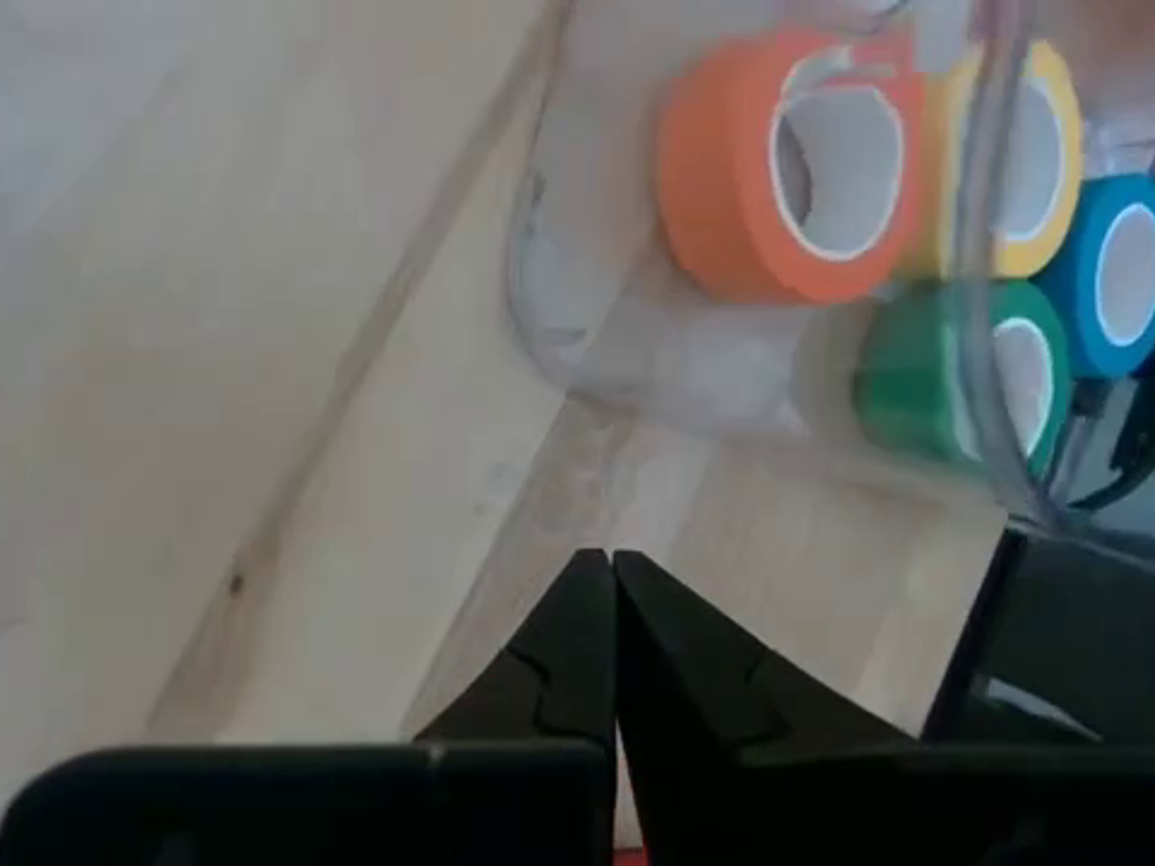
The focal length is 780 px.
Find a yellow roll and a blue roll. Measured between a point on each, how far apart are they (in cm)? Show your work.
Yellow roll: pixel (1043, 179), depth ≈ 20.7 cm
Blue roll: pixel (1108, 280), depth ≈ 22.8 cm
Gap across the image ≈ 4.0 cm
Depth gap = 22.8 − 20.7 = 2.1 cm
Straight-line distance = √(gap across the image² + depth gap²) = √(4.0² + 2.1²) = 4.5 cm
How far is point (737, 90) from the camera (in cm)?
15.7
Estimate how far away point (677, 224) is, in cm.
17.9
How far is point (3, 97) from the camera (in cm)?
11.7
